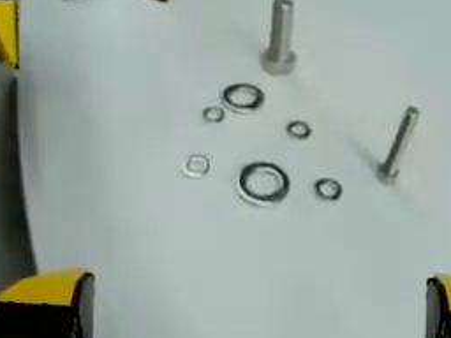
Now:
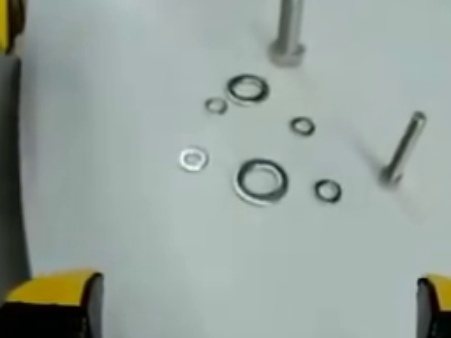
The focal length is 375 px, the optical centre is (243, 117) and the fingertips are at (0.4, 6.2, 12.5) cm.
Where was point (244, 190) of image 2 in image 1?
[246, 192]
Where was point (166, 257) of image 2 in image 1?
[174, 261]
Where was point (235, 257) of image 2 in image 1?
[241, 257]
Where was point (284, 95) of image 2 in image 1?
[279, 101]
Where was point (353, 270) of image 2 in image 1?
[357, 263]
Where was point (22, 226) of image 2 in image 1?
[28, 237]
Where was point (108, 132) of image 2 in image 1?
[109, 143]
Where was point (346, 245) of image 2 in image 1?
[347, 242]
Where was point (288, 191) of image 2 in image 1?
[289, 191]
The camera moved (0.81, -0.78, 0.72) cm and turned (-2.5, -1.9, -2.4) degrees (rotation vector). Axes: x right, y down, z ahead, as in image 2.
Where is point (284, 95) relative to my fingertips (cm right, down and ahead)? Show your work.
Same point in image 1: (279, 101)
Lens distortion: small
Corrected for the turn = (279, 101) rotated by (2.5, 1.9, 2.4) degrees = (293, 86)
Shift in x = 293 − 284 = 9 px, too small to triangulate
Estimated depth ≈ 30.1 cm
Right of the camera = (x − centre x) × depth ÷ focal length = (284 − 243) × 30.1 ÷ 375 = 3.3 cm
Down from the camera = (y − centre y) × depth ÷ focal length = (95 − 117) × 30.1 ÷ 375 = -1.8 cm
From the fingertips = (right, down, depth) − fingertips = (3.3, -1.8, 30.1) − (0.4, 6.2, 12.5) = (2.9, -8.0, 17.6) cm
Between the fingers? no
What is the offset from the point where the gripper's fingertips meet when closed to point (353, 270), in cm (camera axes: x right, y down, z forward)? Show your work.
Same point in image 1: (357, 263)
Lens distortion: large, but it has little effect on this depth
Corrected for the turn = (357, 263) rotated by (2.5, 1.9, 2.4) degrees = (363, 251)
Shift in y = 251 − 270 = -19 px
Pixels from centre = 251 − 117 = 134 px
Depth = (focal length × move down − pixels from centre × move ahead) ÷ shift = (375 × (-0.78) − 134 × 0.72) ÷ (-19) = (-292.5 − 96.48) ÷ (-19) = -388.98 ÷ (-19) = 20.5 cm
Right of the camera ≈ 6.6 cm
Down from the camera ≈ 9.2 cm
From the fingertips = (right, down, depth) − fingertips = (6.6, 9.2, 20.5) − (0.4, 6.2, 12.5) = (6.2, 3.0, 8.0) cm
Between the fingers? no
